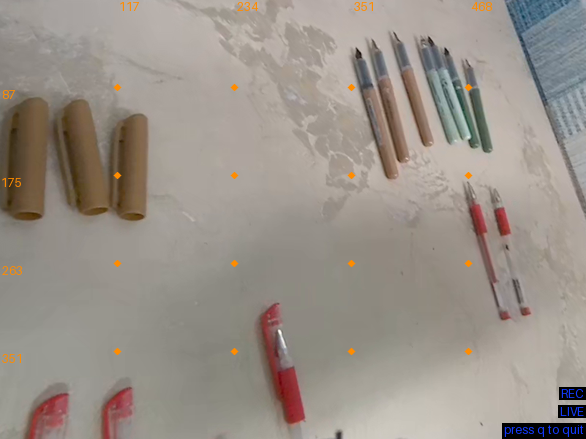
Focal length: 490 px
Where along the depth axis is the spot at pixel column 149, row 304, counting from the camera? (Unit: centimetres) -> The camera is 28.0 cm from the spot at pixel column 149, row 304.
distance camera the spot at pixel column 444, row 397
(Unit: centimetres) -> Close to 39.2 cm.
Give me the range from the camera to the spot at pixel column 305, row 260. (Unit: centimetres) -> Estimated at 35.1 cm.
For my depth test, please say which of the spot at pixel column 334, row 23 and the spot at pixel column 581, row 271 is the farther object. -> That would be the spot at pixel column 581, row 271.
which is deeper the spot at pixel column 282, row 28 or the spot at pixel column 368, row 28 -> The more distant is the spot at pixel column 368, row 28.
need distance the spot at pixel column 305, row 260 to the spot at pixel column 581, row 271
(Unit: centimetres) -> I get 48.4 cm.
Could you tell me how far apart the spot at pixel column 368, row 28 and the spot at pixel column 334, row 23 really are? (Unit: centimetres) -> It comes to 5.0 cm.
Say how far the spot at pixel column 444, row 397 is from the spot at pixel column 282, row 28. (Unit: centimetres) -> approx 31.5 cm
